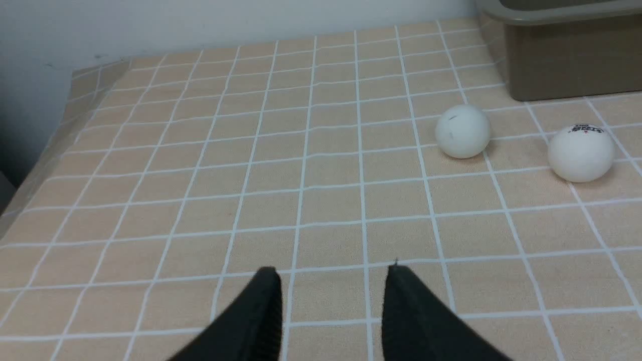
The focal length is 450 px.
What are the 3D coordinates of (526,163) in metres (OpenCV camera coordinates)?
(0.150, -0.017, 0.335)

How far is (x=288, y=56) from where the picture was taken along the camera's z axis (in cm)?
51.8

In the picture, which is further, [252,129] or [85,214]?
[252,129]

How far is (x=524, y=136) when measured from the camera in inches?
14.08

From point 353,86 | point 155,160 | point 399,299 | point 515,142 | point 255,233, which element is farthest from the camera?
point 353,86

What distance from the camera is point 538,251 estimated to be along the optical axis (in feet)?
0.908

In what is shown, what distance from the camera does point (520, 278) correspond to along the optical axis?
0.869ft

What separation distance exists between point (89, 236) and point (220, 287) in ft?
0.409

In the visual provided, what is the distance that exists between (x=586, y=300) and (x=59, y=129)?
1.629ft

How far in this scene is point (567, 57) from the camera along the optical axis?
346 mm

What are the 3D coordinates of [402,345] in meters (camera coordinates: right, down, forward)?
(0.015, 0.030, 0.086)

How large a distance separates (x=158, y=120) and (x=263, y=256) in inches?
8.89

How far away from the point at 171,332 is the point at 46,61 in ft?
1.634

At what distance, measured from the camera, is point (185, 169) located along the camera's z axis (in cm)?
38.8

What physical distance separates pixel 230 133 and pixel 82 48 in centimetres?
30.8

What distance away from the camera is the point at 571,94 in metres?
0.379

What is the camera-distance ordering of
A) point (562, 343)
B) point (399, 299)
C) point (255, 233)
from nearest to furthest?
point (399, 299), point (562, 343), point (255, 233)

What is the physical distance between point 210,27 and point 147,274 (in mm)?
361

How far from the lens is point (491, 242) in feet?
0.941

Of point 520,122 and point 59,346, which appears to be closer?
point 59,346

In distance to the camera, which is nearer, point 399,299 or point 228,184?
point 399,299

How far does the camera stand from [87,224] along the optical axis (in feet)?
1.159

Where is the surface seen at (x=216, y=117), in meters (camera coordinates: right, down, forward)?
(-0.105, -0.068, 0.444)
